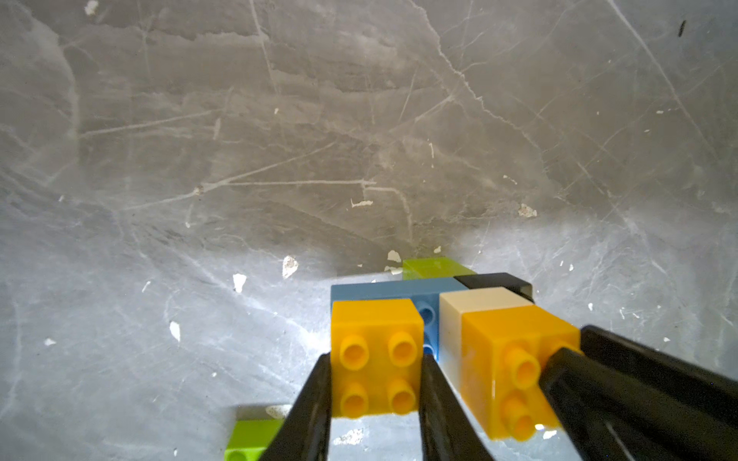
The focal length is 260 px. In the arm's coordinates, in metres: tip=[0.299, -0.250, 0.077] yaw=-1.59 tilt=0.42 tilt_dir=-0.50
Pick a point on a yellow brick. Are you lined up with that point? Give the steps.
Yellow brick: at (375, 343)
Where the gripper would land: (371, 369)
Error right in the picture ≈ -0.001 m
Error up in the picture ≈ 0.016 m
Picture right, in the arm's axes = (cos(yaw), sin(yaw)) = (cos(-1.59), sin(-1.59)) = (-0.019, -1.000)
Picture up, in the arm's axes = (-sin(yaw), cos(yaw)) = (1.000, -0.019)
Move = error right · picture right + error up · picture up = -0.001 · (-0.019, -1.000) + 0.016 · (1.000, -0.019) = (0.016, 0.001) m
New position = tip + move = (0.299, -0.250) + (0.016, 0.001) = (0.315, -0.249) m
Length of the move = √(0.016² + 0.001²) = 0.016 m
Lined up (within 0.02 m)? 0.016 < 0.02, so yes
